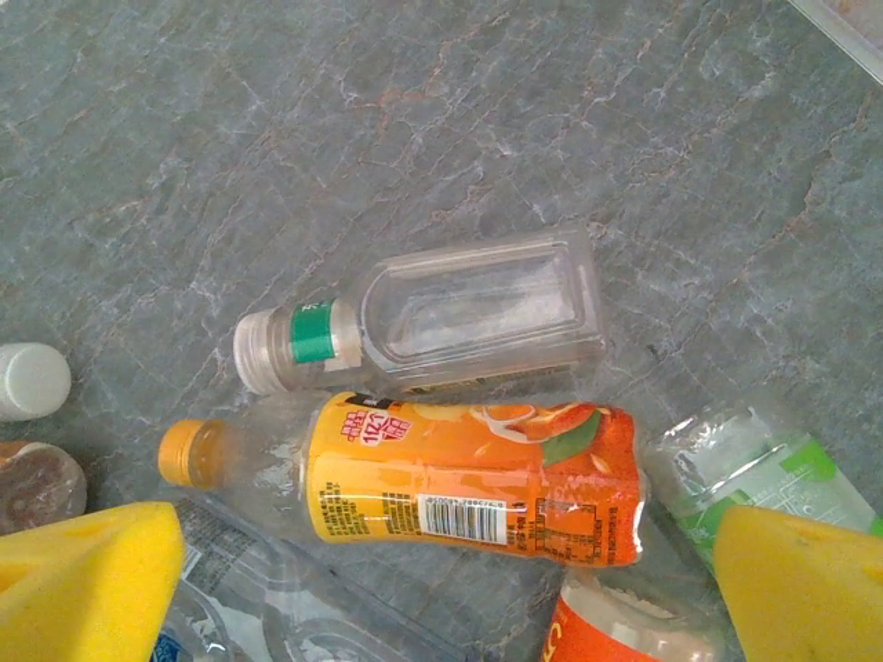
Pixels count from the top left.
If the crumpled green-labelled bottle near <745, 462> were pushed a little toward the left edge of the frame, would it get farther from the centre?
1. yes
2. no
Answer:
2
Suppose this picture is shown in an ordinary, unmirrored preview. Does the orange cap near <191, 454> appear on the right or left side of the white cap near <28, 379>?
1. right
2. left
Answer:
1
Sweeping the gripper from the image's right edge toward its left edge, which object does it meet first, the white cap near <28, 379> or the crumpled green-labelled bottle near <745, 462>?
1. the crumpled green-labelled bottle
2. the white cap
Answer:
1
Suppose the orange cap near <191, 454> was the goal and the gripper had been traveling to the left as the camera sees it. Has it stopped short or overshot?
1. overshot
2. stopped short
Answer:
2
